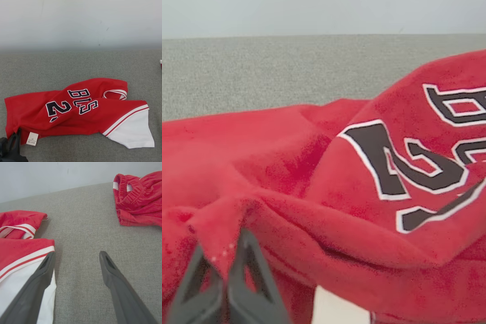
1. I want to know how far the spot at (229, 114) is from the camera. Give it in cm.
roughly 23.9 cm
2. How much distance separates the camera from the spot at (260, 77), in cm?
roughly 30.7 cm
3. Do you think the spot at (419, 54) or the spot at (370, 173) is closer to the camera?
the spot at (370, 173)
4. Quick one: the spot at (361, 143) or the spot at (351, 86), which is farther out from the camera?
the spot at (351, 86)
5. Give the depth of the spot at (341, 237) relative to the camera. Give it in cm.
roughly 12.6 cm
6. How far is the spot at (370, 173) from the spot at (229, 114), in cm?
roughly 9.6 cm
